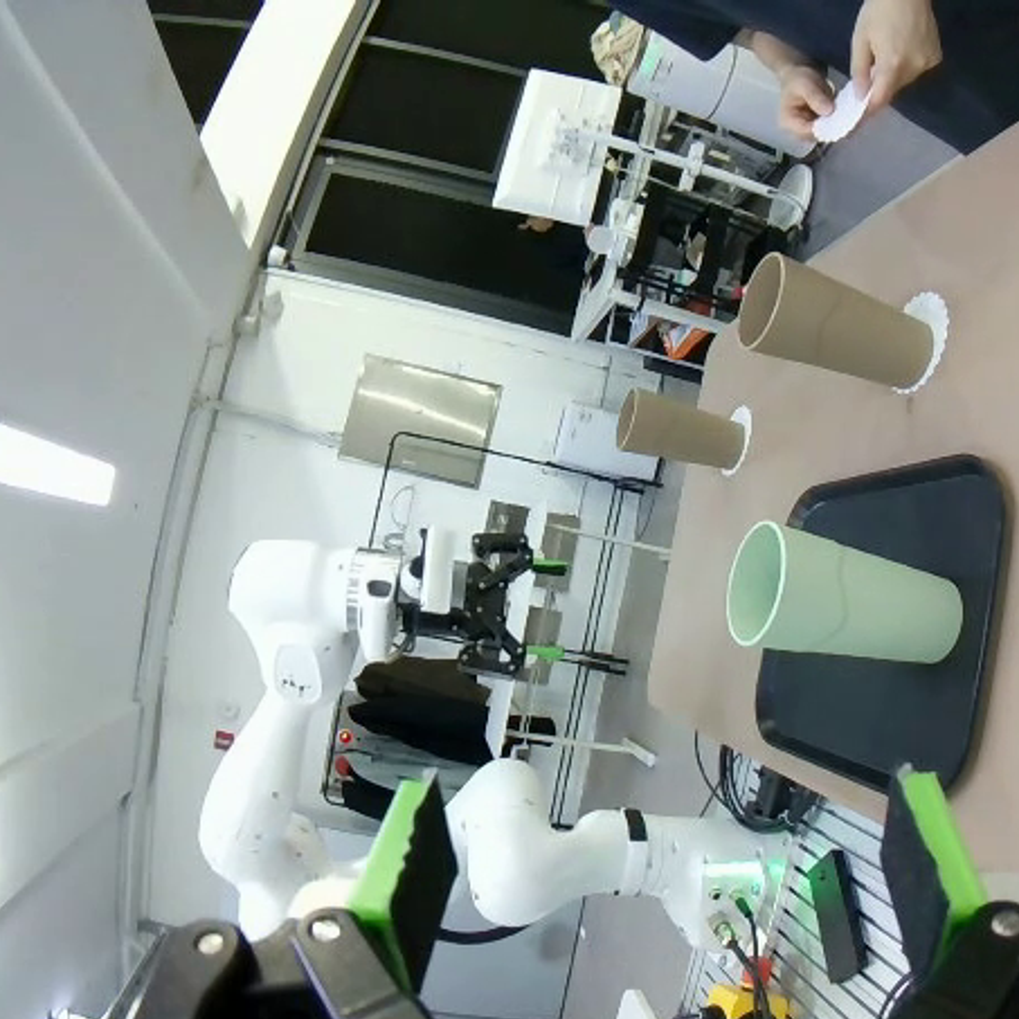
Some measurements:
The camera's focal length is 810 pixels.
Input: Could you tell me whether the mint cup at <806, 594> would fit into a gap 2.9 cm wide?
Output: No
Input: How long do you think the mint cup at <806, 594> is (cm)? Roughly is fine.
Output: 17
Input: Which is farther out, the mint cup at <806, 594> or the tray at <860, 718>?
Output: tray
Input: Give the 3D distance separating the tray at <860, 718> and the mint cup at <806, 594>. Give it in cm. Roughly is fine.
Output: 21
